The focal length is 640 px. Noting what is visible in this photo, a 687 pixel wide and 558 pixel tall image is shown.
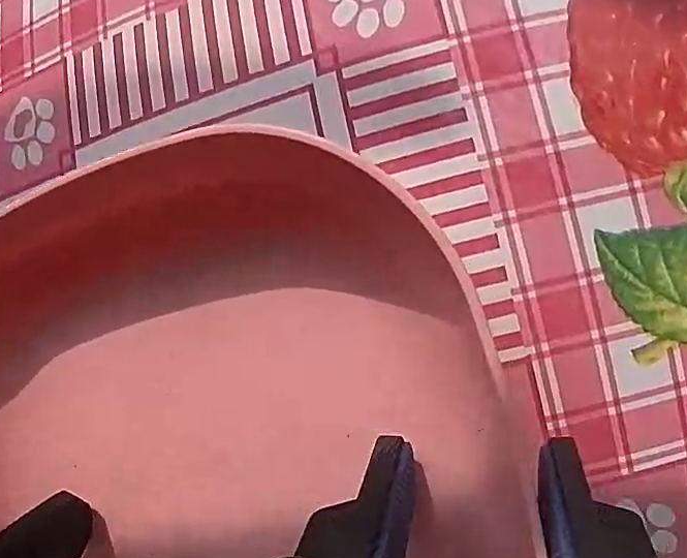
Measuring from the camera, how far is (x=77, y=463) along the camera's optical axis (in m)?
0.147

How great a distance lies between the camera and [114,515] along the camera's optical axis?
0.144 m

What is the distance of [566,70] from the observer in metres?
0.149

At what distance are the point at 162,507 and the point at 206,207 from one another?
7.0 centimetres

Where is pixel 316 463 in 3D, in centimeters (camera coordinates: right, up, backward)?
(-0.7, -3.9, -13.3)

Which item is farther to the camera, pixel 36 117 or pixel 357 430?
pixel 36 117

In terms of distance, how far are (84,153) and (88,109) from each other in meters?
0.013

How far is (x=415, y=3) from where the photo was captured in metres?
0.157

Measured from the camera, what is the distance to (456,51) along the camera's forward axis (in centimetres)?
15.5

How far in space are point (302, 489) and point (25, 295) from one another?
86mm

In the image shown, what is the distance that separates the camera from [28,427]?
15.2 cm

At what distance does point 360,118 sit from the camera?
15.9 centimetres

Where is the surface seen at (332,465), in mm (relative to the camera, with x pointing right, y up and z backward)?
(-3, -39, -132)

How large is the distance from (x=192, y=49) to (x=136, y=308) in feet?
0.243

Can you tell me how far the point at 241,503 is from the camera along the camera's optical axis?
0.450 feet

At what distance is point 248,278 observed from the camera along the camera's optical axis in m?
0.141

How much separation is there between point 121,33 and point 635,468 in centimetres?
18.9

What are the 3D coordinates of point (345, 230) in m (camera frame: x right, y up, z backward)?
(0.000, 0.010, -0.131)

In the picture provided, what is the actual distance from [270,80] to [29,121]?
8.2cm
